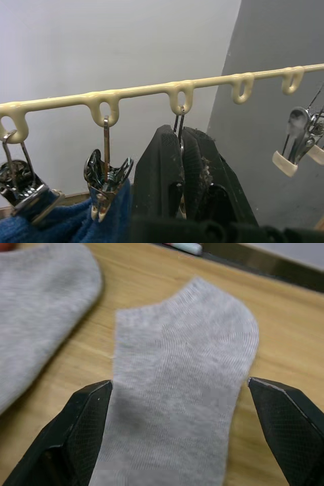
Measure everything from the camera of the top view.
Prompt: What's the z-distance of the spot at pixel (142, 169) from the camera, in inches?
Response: About 2.7 in

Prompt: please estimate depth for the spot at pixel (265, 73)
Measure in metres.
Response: About 0.131 m

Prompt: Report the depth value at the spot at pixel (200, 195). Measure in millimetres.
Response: About 66 mm

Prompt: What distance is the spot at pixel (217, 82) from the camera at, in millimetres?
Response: About 116 mm

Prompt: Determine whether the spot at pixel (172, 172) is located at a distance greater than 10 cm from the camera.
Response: No

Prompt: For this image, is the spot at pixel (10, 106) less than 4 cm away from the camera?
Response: No

